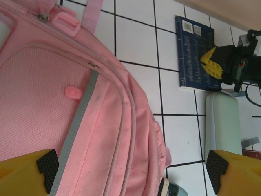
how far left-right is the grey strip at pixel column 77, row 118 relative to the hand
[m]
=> Close to 0.061 meters left.
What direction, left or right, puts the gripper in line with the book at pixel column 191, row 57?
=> It's right for the book at pixel column 191, row 57.
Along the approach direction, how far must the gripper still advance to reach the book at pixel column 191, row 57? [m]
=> Around 0.324 meters to go.
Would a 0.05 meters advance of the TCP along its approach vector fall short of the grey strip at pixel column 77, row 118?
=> Yep
